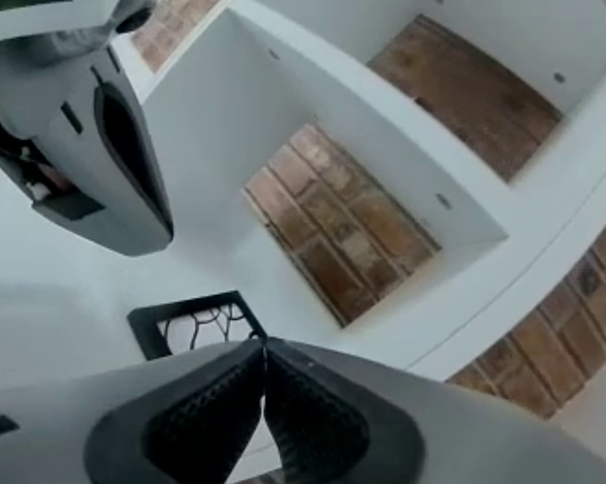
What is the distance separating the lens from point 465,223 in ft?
0.514

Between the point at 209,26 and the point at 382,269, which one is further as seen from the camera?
the point at 382,269

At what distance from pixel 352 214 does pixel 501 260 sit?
340 mm

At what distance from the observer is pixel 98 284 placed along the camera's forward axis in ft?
0.664

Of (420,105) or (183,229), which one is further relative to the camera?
(420,105)

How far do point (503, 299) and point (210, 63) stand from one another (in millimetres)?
265

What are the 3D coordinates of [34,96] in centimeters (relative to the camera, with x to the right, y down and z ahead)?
(-7.5, -3.8, 4.9)

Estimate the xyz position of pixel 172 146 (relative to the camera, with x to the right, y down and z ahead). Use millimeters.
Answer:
(-135, -97, 254)

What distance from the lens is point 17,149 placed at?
60 mm

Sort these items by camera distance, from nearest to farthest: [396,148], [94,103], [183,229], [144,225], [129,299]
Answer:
[94,103] → [144,225] → [396,148] → [129,299] → [183,229]

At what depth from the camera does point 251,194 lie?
509mm

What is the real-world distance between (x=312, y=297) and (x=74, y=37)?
356mm

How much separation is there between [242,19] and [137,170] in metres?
0.154

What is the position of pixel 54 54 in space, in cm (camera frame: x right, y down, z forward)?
(-6.8, -5.0, 4.7)

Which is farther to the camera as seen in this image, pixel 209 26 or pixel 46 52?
pixel 209 26

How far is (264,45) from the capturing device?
0.195m

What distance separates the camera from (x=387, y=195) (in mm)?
427

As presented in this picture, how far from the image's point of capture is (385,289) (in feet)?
1.396

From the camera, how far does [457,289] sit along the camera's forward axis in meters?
0.118

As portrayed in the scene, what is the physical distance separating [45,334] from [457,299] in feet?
0.808

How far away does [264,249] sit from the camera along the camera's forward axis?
40.0cm

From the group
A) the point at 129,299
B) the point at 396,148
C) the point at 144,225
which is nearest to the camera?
the point at 144,225

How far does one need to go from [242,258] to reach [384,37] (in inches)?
15.13
